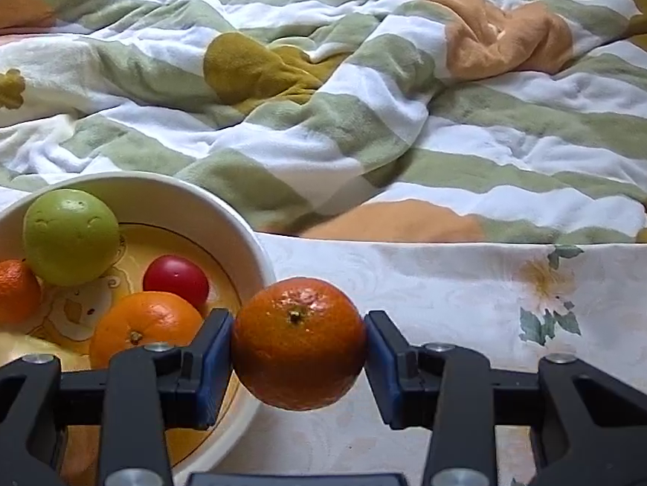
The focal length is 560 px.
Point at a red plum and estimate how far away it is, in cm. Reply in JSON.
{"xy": [176, 279], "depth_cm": 27.1}
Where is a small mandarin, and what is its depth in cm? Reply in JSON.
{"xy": [10, 290], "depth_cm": 26.6}
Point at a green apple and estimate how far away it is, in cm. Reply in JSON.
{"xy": [70, 238], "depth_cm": 27.1}
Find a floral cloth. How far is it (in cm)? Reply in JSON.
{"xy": [474, 300], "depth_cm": 29.1}
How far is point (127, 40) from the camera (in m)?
0.74
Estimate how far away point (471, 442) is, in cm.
6.6
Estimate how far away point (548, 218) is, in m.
0.49
